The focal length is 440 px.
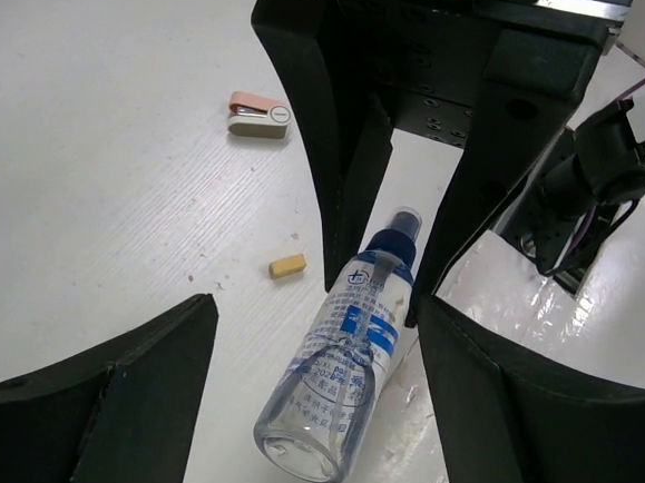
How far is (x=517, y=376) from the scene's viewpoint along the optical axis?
75mm

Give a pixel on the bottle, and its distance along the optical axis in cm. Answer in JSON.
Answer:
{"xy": [348, 357], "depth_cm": 13.3}

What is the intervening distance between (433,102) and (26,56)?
1.532 ft

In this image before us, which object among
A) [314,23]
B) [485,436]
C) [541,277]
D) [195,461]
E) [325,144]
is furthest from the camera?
[541,277]

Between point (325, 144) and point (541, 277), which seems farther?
point (541, 277)

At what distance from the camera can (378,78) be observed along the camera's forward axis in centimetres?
14.5

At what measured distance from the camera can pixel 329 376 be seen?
0.13m

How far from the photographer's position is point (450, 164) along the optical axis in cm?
50.9

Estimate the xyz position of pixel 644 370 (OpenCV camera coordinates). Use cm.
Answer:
(36.4, 14.5, 47.4)

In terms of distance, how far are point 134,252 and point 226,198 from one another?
10.0 centimetres

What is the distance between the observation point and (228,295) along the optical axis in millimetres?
409

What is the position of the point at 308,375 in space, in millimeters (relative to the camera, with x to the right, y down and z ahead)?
(-4, 40, 130)

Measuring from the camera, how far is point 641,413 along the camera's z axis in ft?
0.14

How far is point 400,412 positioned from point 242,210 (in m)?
0.25

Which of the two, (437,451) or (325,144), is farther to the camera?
(437,451)

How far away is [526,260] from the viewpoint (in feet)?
1.59

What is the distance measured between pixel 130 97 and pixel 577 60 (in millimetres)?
455

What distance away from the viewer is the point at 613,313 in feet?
1.60
